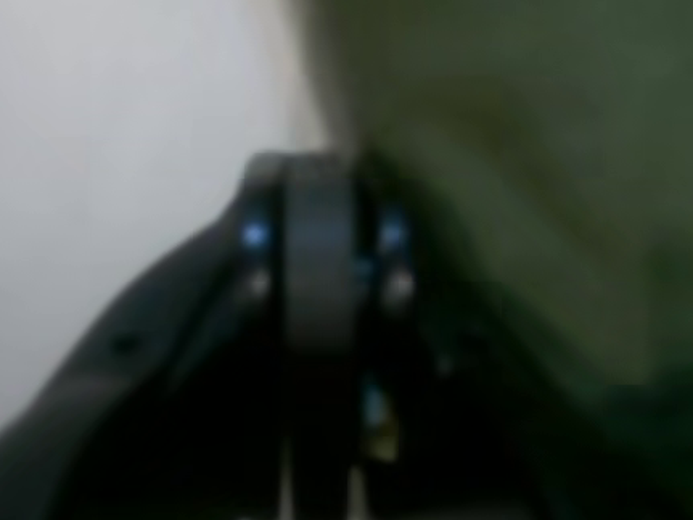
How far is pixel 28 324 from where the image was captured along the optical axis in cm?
10.5

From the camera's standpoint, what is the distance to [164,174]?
0.10 metres

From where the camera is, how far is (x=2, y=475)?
66 millimetres

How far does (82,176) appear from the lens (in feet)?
0.33

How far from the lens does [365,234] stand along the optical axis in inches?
3.72

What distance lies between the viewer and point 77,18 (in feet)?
0.33

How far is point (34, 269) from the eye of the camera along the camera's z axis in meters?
0.10

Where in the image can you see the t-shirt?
[635,65]

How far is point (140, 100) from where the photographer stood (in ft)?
0.33
